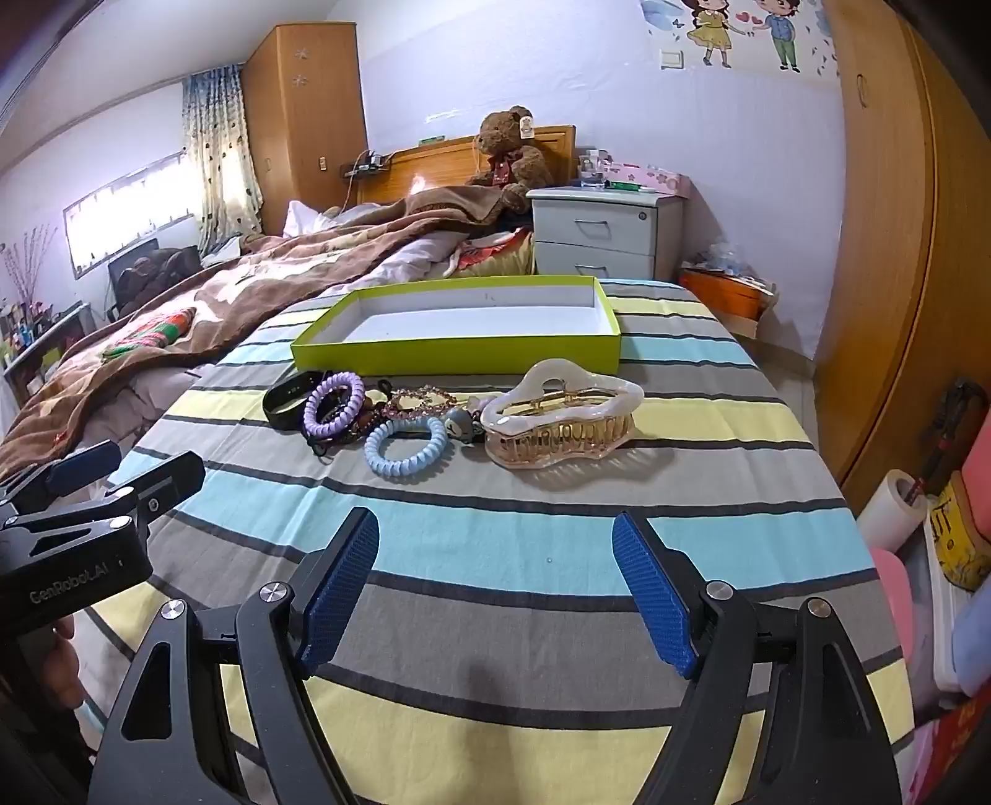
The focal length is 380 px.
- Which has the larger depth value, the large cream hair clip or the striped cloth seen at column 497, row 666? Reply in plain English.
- I think the large cream hair clip.
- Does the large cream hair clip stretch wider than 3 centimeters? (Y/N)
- Y
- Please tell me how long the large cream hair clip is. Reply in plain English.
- close to 8.9 centimeters
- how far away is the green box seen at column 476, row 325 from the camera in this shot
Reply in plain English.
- It's roughly 36.8 centimeters from the lens.
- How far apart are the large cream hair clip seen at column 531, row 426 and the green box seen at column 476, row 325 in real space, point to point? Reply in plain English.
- They're about 20.2 centimeters apart.
